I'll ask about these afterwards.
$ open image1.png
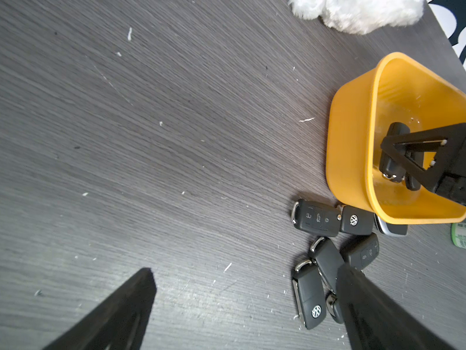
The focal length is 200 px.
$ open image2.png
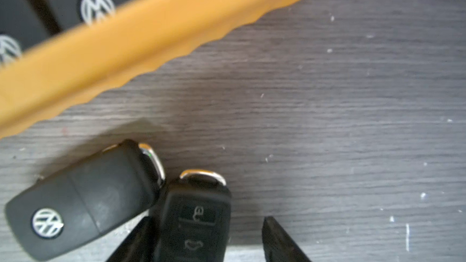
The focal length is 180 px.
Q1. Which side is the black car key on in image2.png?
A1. Left.

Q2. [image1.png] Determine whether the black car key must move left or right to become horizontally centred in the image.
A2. Left.

